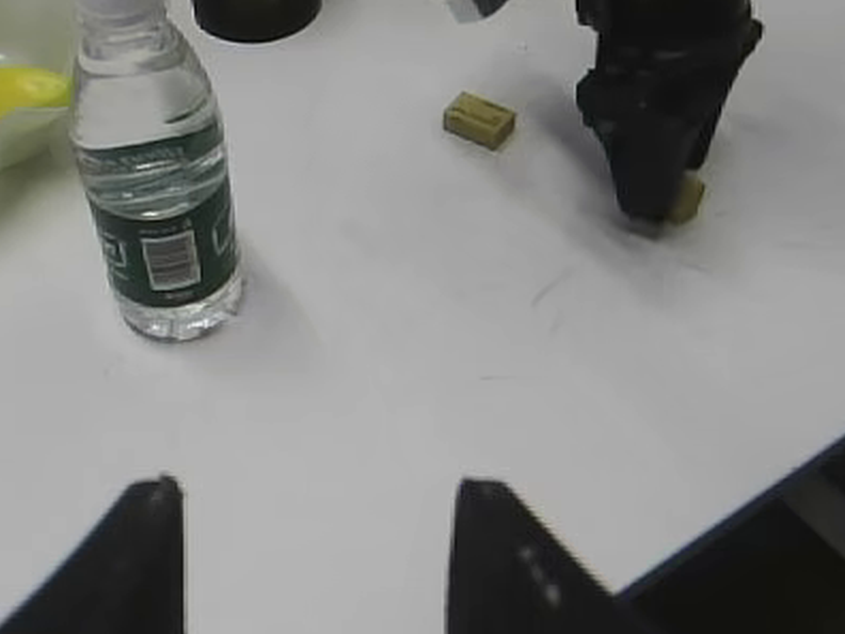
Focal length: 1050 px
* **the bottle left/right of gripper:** left
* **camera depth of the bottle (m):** 0.37
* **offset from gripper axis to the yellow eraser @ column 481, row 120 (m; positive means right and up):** [0.09, -0.04]
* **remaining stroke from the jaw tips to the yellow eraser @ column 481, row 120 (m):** 0.42
